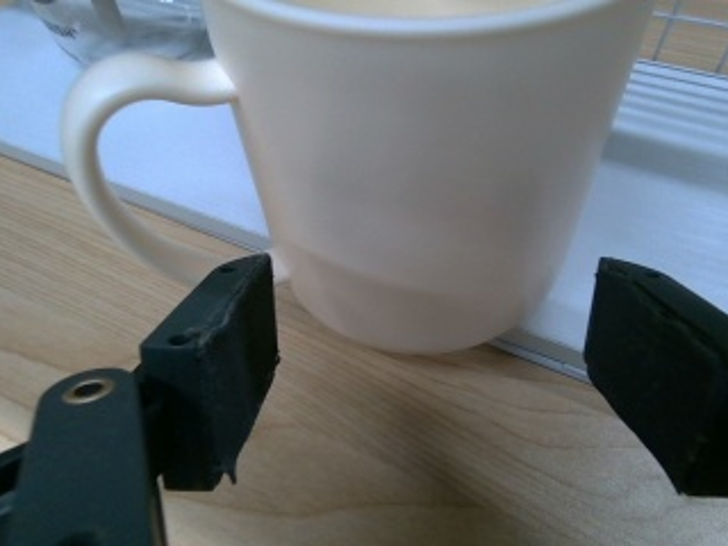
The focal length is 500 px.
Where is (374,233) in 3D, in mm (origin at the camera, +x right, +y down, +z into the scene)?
(2, -7, 89)

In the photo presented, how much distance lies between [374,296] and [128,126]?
0.495ft

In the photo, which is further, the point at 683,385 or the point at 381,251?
the point at 381,251

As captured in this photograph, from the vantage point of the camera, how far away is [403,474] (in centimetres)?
13.2

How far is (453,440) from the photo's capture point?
0.14 m

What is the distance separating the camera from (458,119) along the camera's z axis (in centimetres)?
7.7

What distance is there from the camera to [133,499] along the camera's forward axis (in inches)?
1.91

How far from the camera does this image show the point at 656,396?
7.6 cm

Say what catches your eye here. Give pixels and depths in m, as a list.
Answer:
- mug (422, 171): 0.086 m

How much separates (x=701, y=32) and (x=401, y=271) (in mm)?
242

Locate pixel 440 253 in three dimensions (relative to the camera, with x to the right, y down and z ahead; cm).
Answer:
(1.6, -0.4, 10.3)

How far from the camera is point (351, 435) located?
0.459 ft

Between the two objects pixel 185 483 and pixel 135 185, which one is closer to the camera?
pixel 185 483

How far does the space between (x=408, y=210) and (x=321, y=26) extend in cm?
4.1

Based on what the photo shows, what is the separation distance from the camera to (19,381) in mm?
160

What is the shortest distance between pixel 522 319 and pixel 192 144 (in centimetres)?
14.1

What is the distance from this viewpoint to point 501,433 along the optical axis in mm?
136

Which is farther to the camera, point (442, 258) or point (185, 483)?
point (442, 258)
